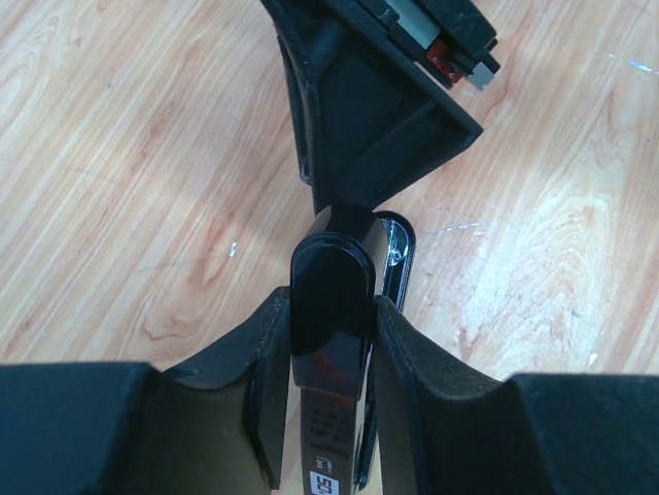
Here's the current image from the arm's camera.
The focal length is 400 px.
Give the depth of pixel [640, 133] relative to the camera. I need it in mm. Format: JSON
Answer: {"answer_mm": 250}
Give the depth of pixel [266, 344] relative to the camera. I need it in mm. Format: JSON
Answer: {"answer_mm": 93}
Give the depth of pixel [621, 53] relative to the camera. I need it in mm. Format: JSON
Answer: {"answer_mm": 262}
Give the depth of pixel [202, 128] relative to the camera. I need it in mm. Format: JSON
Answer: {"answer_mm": 267}
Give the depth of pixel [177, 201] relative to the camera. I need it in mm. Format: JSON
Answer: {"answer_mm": 258}
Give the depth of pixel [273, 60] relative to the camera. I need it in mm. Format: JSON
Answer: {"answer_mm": 275}
